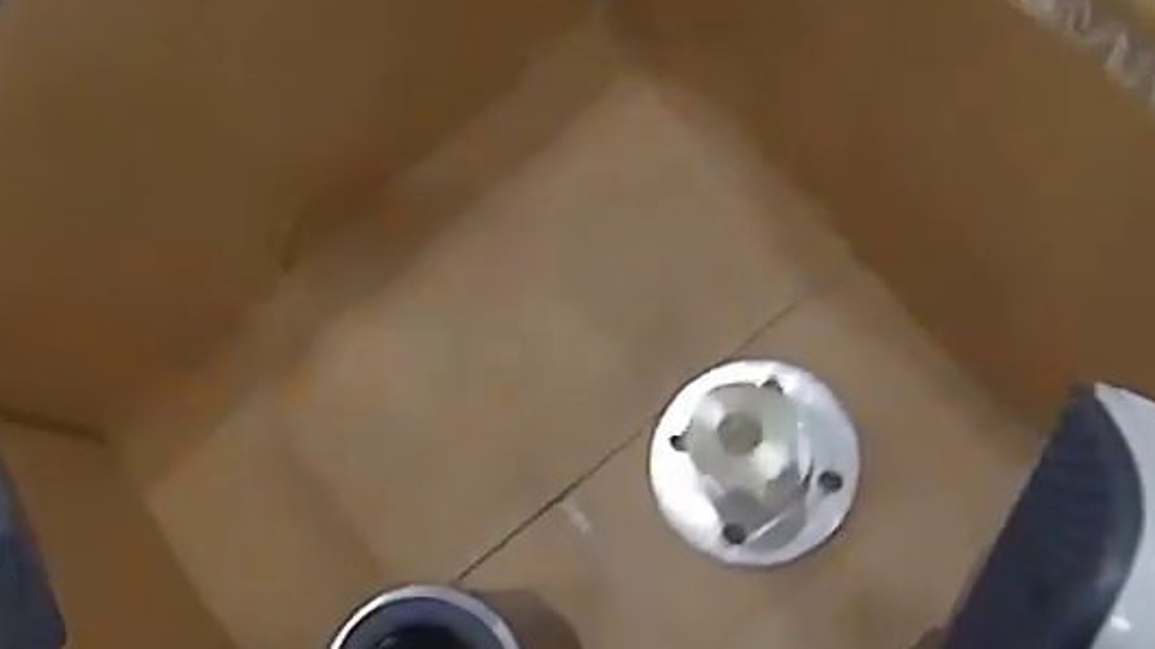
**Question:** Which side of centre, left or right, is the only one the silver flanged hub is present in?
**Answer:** Right.

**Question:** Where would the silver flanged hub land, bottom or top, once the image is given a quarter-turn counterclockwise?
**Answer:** Top.

